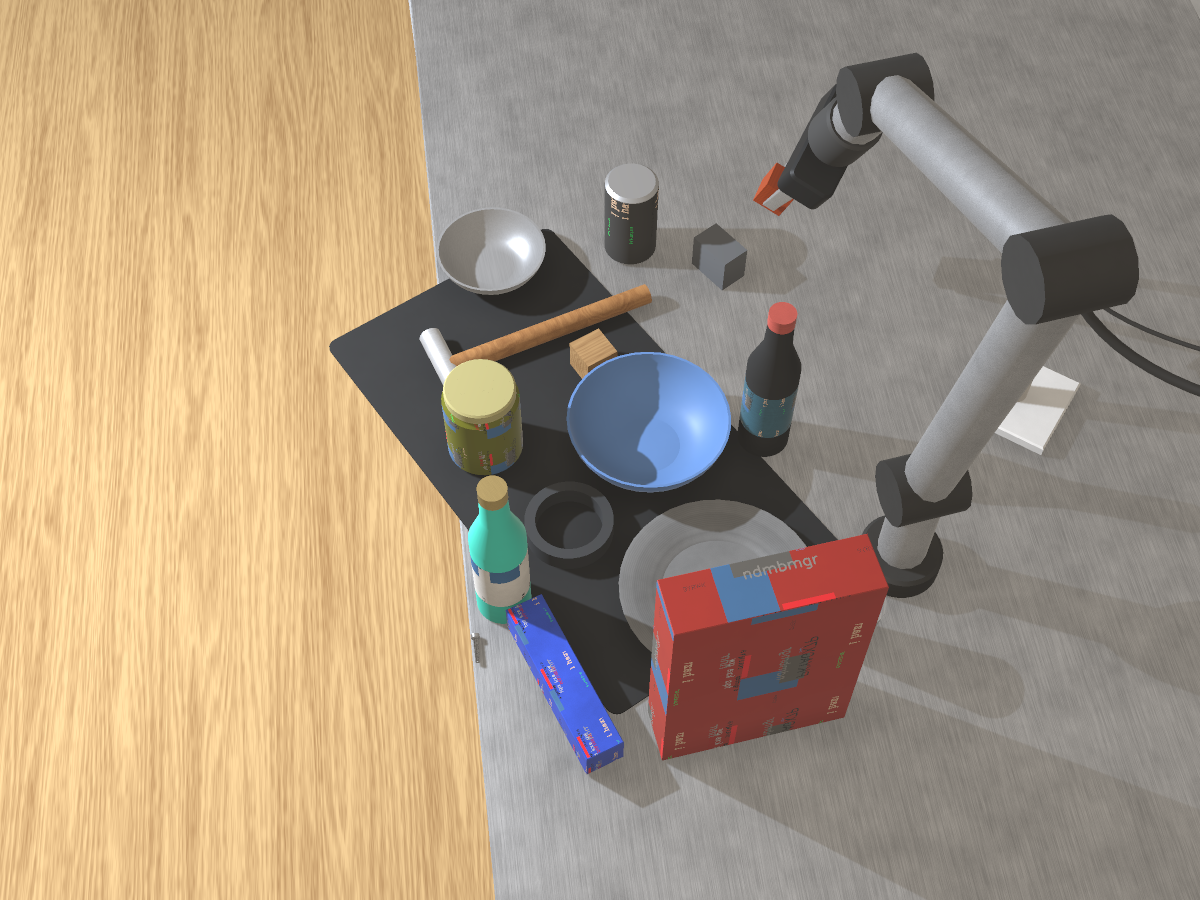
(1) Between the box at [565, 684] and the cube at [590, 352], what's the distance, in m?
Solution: 0.43m
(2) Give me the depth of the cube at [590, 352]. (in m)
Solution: 1.79m
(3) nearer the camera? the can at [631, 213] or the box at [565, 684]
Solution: The box
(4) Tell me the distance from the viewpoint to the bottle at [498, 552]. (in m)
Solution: 1.52m
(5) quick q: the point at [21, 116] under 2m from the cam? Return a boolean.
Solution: False
